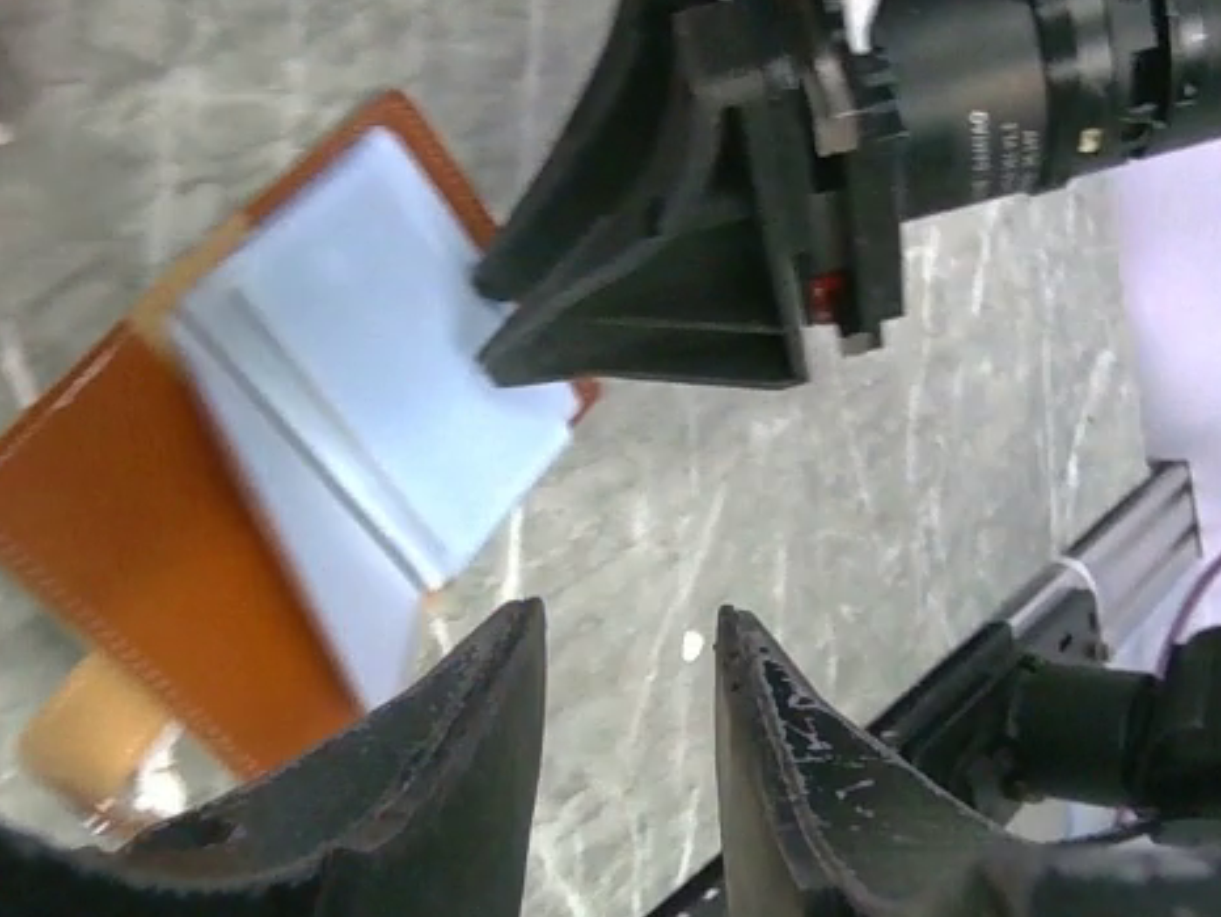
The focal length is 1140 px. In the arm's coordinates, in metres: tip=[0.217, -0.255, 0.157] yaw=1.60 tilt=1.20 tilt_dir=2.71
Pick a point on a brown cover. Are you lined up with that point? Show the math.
Brown cover: at (103, 506)
Spot straight below the gripper: (185, 615)
Error right in the picture ≈ -0.016 m
Error up in the picture ≈ 0.021 m
Picture right, in the arm's axes = (cos(yaw), sin(yaw)) = (cos(1.60), sin(1.60)) = (-0.029, 1.000)
Picture up, in the arm's axes = (-sin(yaw), cos(yaw)) = (-1.000, -0.029)
Move = error right * picture right + error up * picture up = -0.016 * (-0.029, 1.000) + 0.021 * (-1.000, -0.029) = (-0.021, -0.017) m
New position = tip + move = (0.217, -0.255) + (-0.021, -0.017) = (0.196, -0.272) m
Distance to move = sqrt((-0.021)^2 + (-0.017)^2) = 0.027 m
Lined up (within 0.02 m)? 0.027 >= 0.02, so no
